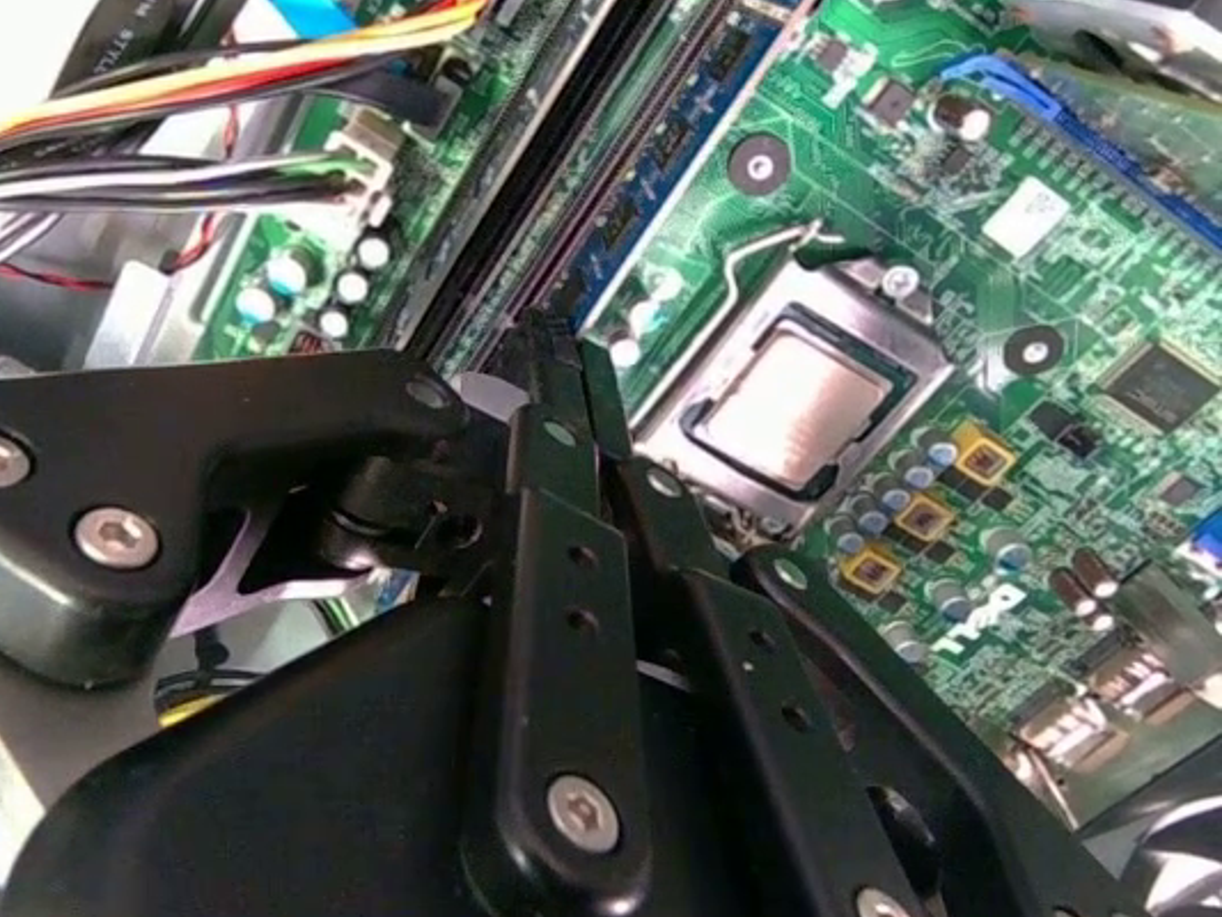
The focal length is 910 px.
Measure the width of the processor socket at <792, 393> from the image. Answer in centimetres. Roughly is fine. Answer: My estimate is 6 cm.
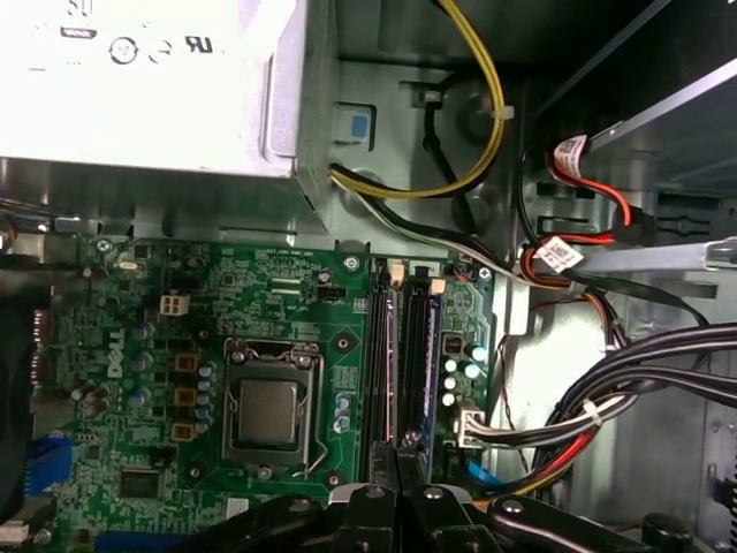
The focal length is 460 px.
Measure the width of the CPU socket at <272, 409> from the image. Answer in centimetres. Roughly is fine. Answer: My estimate is 5 cm.
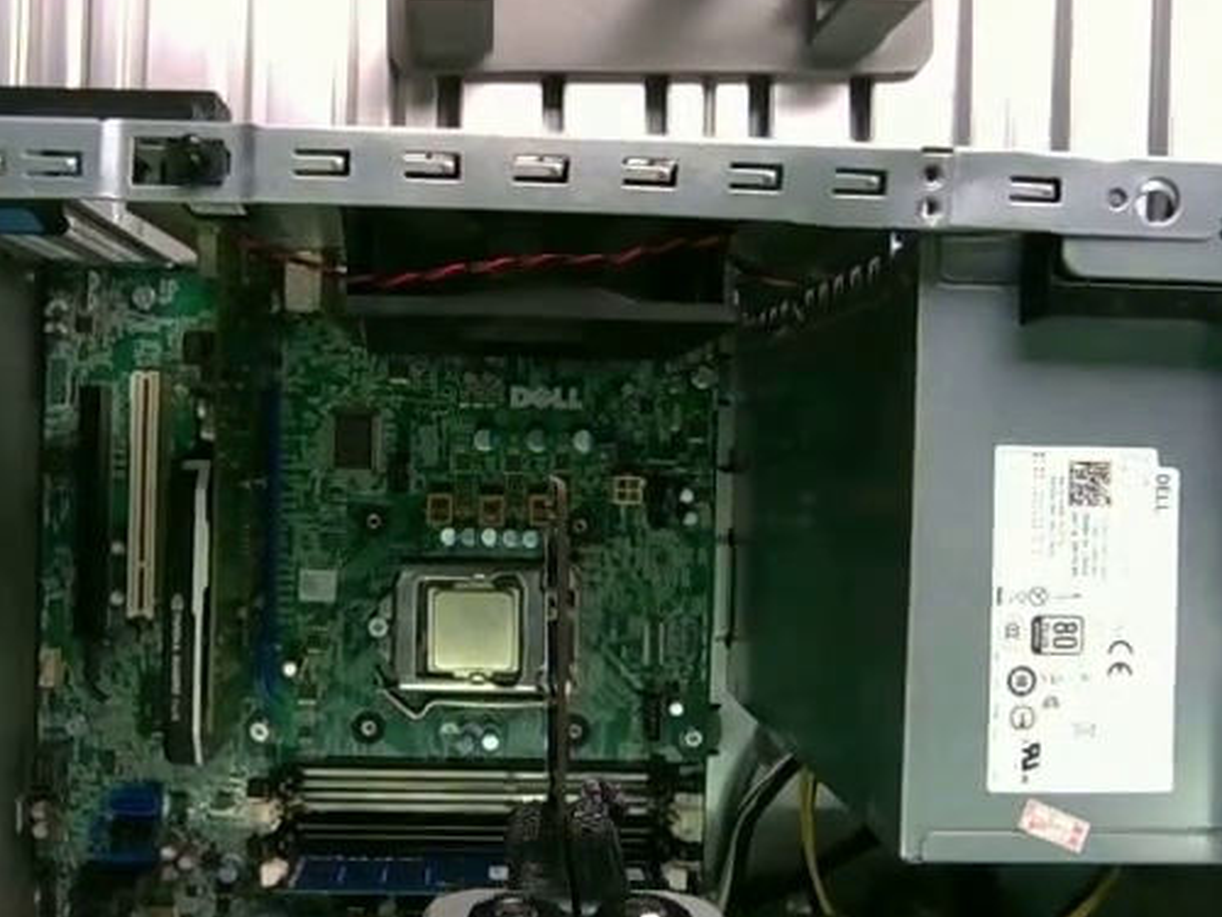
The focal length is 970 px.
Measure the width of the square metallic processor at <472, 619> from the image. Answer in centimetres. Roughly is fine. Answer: My estimate is 3 cm.
